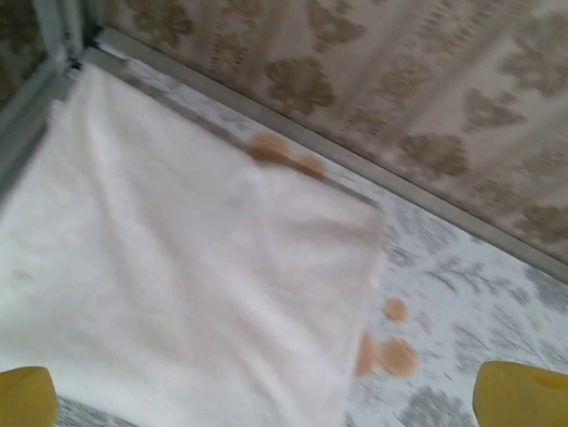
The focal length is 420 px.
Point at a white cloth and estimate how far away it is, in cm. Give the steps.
Position in the image: (183, 280)
Edges: (5, 202), (355, 356)
Size in pixels = √((355 - 5)² + (356 - 202)²) = 382 px
Real size ≈ 25.7 cm
Depth = focal length × real size / size in pixels = 420 × 25.7 / 382 = 28.3 cm
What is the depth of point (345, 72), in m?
0.349
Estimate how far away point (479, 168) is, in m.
0.382
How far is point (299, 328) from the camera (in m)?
0.303
